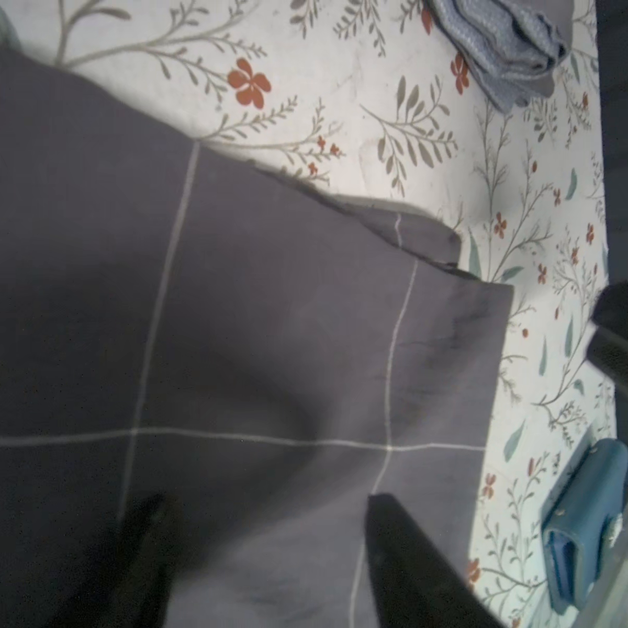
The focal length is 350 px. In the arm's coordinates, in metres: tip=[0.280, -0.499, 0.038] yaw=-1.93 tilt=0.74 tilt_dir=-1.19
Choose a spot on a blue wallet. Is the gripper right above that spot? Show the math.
Blue wallet: at (586, 513)
Going straight down, the gripper lands at: (230, 483)
Offset right in the picture ≈ 0.257 m
Offset up in the picture ≈ -0.075 m
Picture right, in the arm's axes = (cos(yaw), sin(yaw)) = (cos(-1.93), sin(-1.93)) = (-0.352, -0.936)
Picture up, in the arm's axes = (-sin(yaw), cos(yaw)) = (0.936, -0.352)
Move = offset right × picture right + offset up × picture up = 0.257 × (-0.352, -0.936) + (-0.075) × (0.936, -0.352) = (-0.161, -0.214) m
Goal = tip + move = (0.280, -0.499) + (-0.161, -0.214) = (0.119, -0.713) m
Length of the move = √((-0.161)² + (-0.214)²) = 0.268 m
Lined up (within 0.02 m)? 0.268 ≥ 0.02, so no
